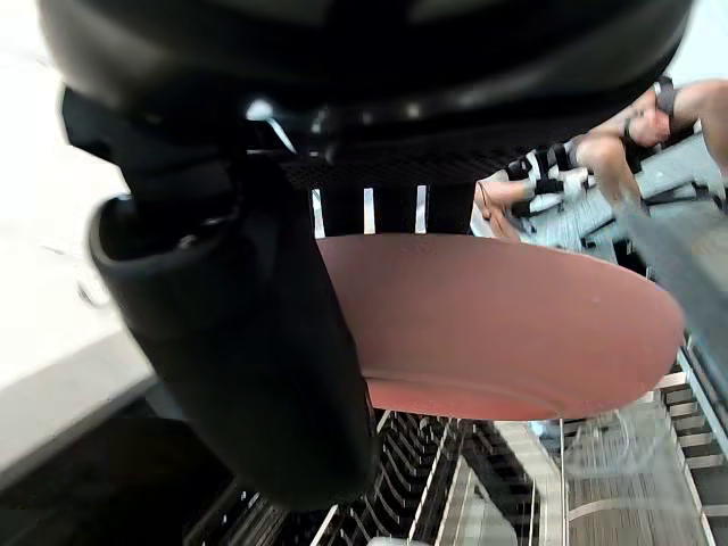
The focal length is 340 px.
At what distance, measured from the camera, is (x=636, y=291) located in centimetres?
8.2

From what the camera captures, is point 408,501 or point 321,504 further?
point 408,501

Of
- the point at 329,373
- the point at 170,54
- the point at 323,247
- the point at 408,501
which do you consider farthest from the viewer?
the point at 408,501

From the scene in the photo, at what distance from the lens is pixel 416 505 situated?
436 mm

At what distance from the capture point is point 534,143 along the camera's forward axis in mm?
63

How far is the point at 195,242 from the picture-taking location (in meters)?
0.050

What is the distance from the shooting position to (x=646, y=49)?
0.047 metres

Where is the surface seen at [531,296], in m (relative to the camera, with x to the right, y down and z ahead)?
(0.037, 0.005, 0.078)

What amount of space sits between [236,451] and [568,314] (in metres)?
0.078

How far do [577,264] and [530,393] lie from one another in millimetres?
32

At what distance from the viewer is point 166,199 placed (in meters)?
0.052

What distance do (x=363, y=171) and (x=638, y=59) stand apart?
47 mm

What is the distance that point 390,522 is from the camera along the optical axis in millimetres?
398

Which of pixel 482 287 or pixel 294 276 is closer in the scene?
pixel 294 276

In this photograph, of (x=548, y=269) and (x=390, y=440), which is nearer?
(x=548, y=269)

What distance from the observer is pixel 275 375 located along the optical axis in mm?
60

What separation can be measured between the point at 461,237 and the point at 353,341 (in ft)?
0.118

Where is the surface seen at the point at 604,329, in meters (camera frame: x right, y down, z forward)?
(0.054, 0.012, 0.079)

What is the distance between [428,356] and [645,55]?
2.52 inches

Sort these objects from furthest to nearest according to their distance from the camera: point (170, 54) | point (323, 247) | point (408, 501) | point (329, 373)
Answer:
point (408, 501)
point (323, 247)
point (329, 373)
point (170, 54)

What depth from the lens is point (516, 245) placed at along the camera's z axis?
81 millimetres

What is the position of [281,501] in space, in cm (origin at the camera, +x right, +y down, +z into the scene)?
(-2.0, 5.2, 7.8)

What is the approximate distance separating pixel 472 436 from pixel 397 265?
60.1 centimetres
